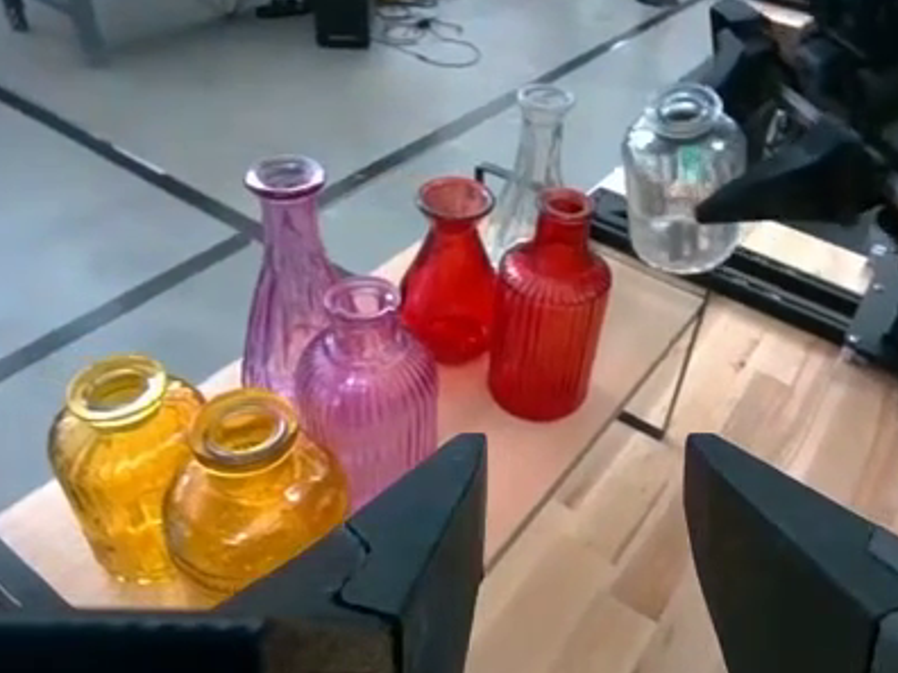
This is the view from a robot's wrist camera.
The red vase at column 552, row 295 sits 26 cm from the gripper's fingertips.
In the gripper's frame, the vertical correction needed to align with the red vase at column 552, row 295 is 5 cm down.
